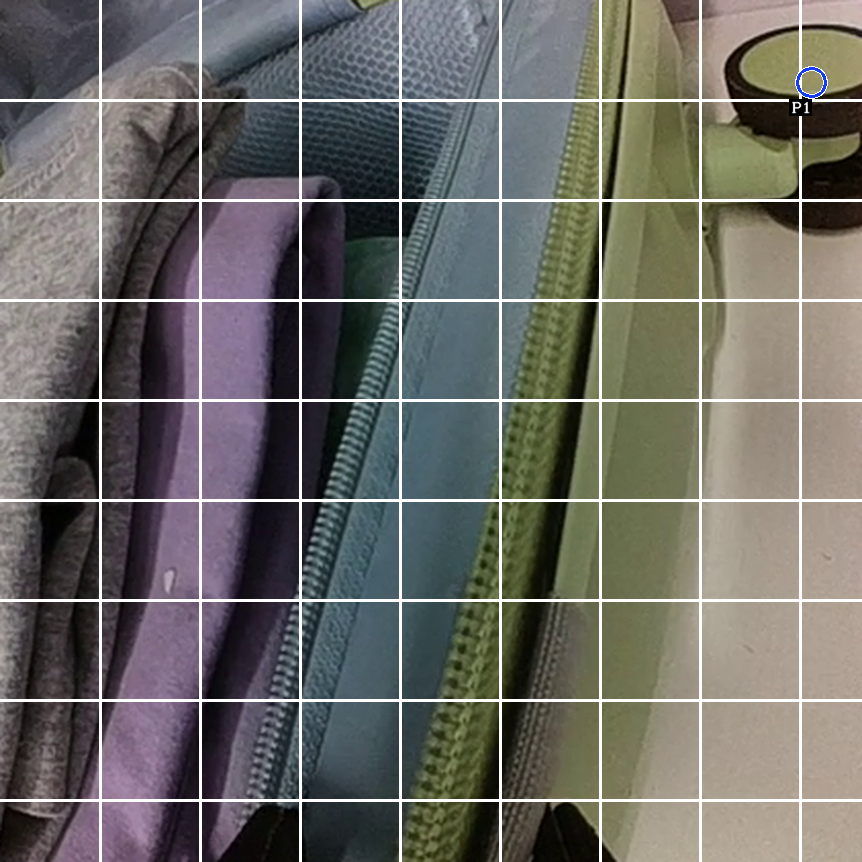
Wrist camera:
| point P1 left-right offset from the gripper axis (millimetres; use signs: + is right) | +113 |
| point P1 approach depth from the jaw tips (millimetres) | 129 |
